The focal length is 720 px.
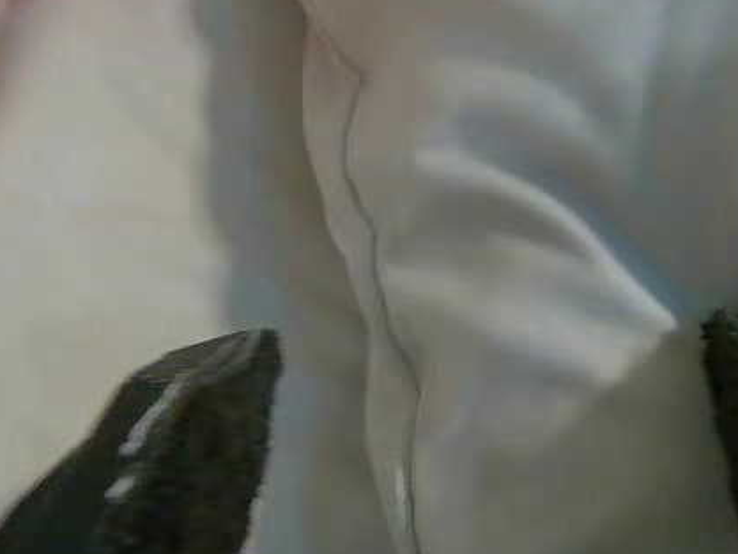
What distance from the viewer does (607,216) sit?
4.32 inches

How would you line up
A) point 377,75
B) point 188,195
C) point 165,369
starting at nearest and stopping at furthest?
1. point 165,369
2. point 377,75
3. point 188,195

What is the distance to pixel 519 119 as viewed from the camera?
119 millimetres

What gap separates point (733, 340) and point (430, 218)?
0.187 ft

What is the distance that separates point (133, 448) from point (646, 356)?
0.223 ft

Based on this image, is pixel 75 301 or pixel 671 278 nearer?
pixel 671 278

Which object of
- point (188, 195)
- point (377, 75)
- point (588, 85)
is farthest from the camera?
point (188, 195)

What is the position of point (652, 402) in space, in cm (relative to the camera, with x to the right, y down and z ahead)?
(3.9, 1.7, 9.8)

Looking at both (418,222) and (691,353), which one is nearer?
(691,353)

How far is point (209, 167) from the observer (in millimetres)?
229

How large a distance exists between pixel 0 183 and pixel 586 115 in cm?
15.8

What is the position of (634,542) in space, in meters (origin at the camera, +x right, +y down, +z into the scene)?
(0.034, 0.034, 0.091)

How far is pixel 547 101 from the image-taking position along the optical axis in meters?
0.117

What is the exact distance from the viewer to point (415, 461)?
12.3cm

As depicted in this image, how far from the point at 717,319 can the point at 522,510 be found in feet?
0.125

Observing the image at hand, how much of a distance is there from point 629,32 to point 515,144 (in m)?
0.024

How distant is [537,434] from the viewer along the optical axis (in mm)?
102

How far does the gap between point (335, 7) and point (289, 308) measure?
0.272ft

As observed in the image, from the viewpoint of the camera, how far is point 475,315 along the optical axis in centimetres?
11.4

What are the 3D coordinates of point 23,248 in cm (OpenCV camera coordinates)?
(-8.6, -0.7, 18.9)

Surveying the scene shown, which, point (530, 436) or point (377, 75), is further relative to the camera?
point (377, 75)

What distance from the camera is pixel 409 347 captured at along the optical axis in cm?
13.2

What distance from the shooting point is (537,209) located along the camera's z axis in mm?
114
